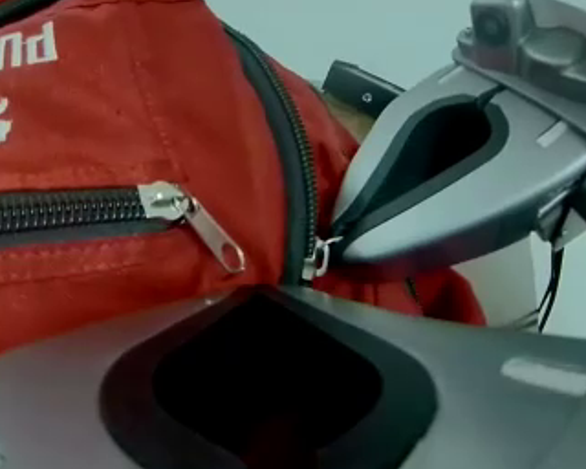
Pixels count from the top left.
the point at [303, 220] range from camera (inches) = 5
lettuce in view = NO
